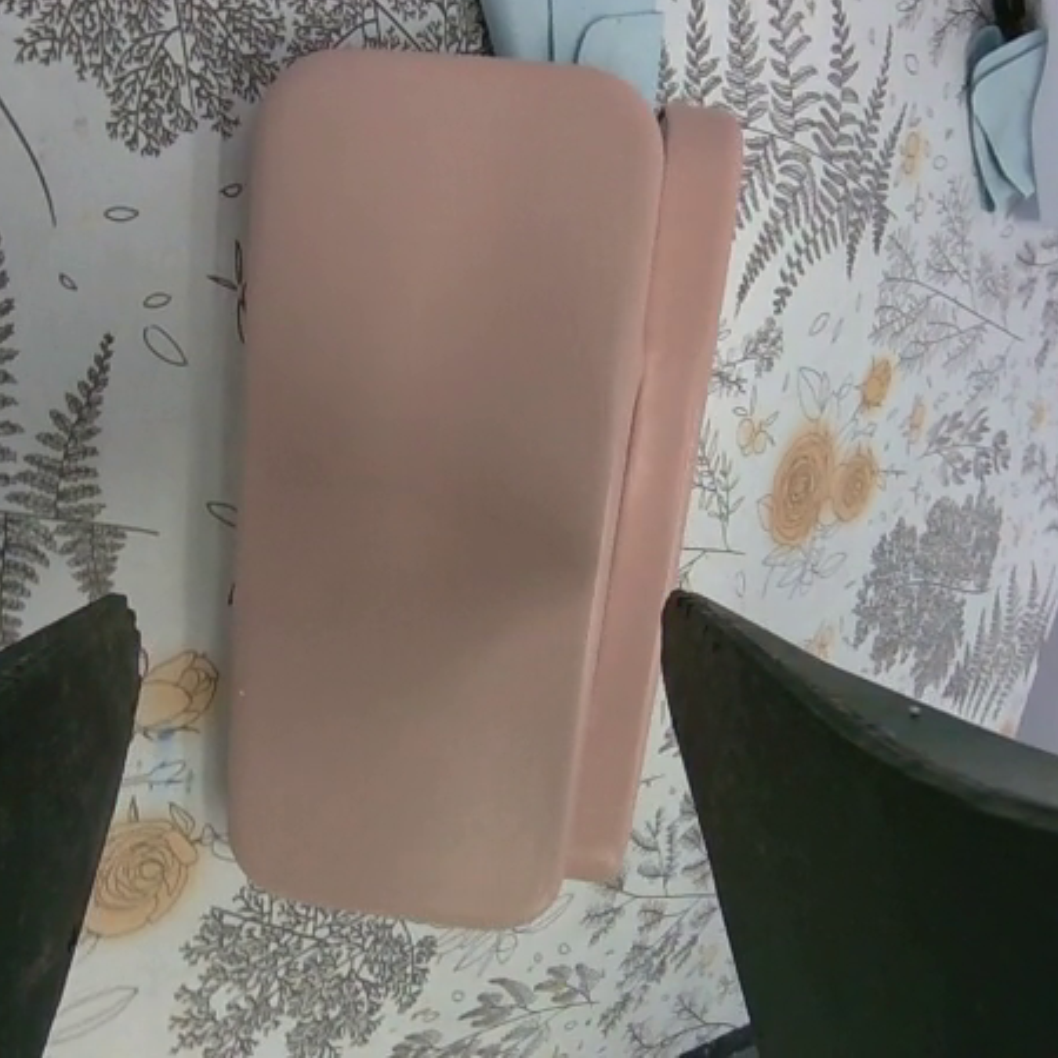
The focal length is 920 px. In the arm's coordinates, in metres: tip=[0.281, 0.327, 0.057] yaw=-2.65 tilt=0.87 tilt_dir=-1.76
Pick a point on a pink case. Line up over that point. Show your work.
Pink case: pixel (478, 377)
Where the gripper would land: (315, 584)
Error right in the picture: about 0.023 m
Error up in the picture: about 0.037 m
Picture right, in the arm's axes = (cos(yaw), sin(yaw)) = (cos(-2.65), sin(-2.65)) = (-0.882, -0.472)
Picture up, in the arm's axes = (-sin(yaw), cos(yaw)) = (0.472, -0.882)
Move = error right * picture right + error up * picture up = 0.023 * (-0.882, -0.472) + 0.037 * (0.472, -0.882) = (-0.003, -0.043) m
New position = tip + move = (0.281, 0.327) + (-0.003, -0.043) = (0.278, 0.284) m
Distance to move = sqrt((-0.003)^2 + (-0.043)^2) = 0.043 m
Lined up before moving (within 0.02 m)? 0.043 >= 0.02, so no
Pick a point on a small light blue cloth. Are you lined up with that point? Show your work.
Small light blue cloth: pixel (1005, 71)
Where the gripper would land: (315, 584)
Error right in the picture: about 0.298 m
Error up in the picture: about 0.124 m
Picture right, in the arm's axes = (cos(yaw), sin(yaw)) = (cos(-2.65), sin(-2.65)) = (-0.882, -0.472)
Picture up, in the arm's axes = (-sin(yaw), cos(yaw)) = (0.472, -0.882)
Move = error right * picture right + error up * picture up = 0.298 * (-0.882, -0.472) + 0.124 * (0.472, -0.882) = (-0.204, -0.250) m
New position = tip + move = (0.281, 0.327) + (-0.204, -0.250) = (0.077, 0.077) m
Distance to move = sqrt((-0.204)^2 + (-0.250)^2) = 0.323 m
Lined up (within 0.02 m)? 0.323 >= 0.02, so no
